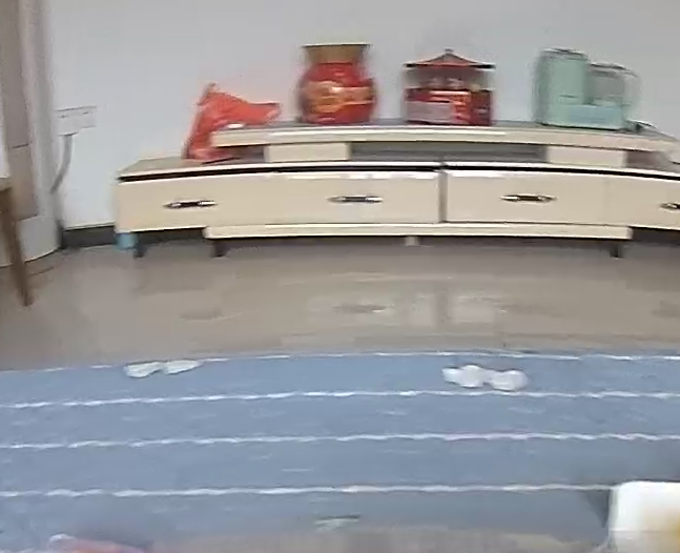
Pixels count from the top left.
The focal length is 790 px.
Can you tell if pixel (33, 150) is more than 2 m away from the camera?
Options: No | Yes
Yes
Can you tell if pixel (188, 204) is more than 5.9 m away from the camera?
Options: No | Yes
No
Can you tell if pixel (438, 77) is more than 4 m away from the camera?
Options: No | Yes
No
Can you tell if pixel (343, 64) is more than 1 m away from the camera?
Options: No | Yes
Yes
